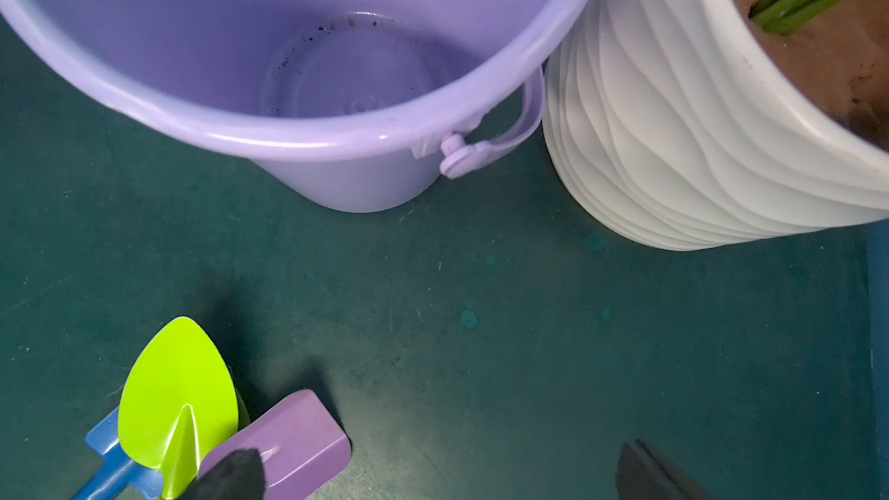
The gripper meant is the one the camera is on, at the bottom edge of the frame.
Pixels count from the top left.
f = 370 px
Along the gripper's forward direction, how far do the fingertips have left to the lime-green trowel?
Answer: 4 in
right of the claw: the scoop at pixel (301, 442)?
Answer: Nope
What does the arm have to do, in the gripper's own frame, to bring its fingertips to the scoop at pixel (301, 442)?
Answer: 4 in to the left / 5 in down / 4 in forward
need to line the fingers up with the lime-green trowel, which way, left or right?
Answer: Left
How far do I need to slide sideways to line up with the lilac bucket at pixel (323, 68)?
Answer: 3 in to the left
